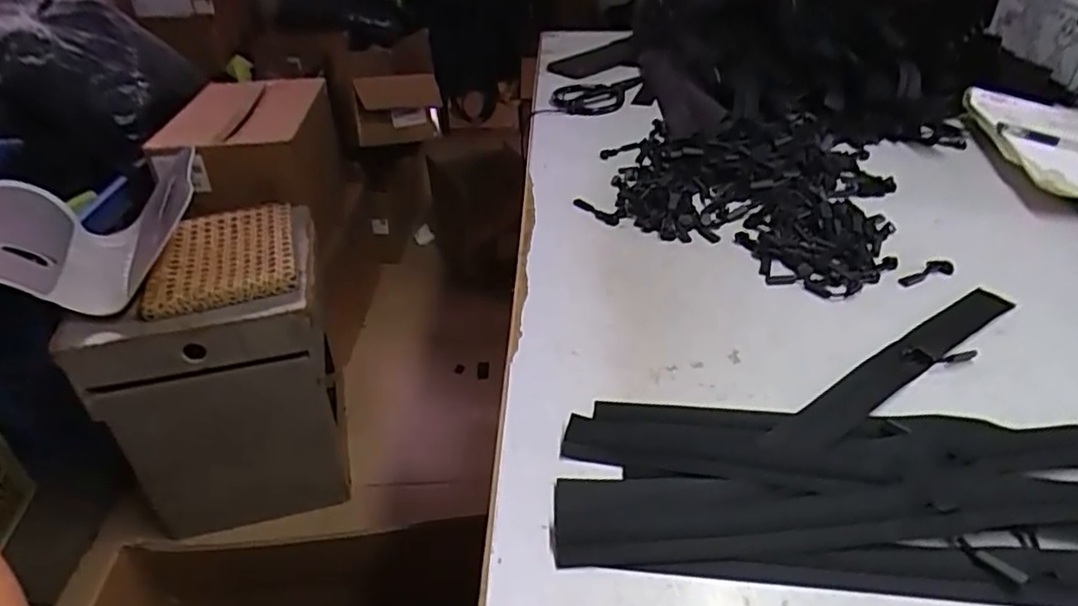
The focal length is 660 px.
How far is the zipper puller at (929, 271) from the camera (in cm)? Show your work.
Edge pixels: (897, 280), (953, 264)
Actual size ~ 5.1 cm
Size in the image = sqrt((953 - 897)**2 + (280 - 264)**2) = 58 px
Depth = focal length * actual size / size in the image = 660 * 5.1 / 58 = 58.0 cm
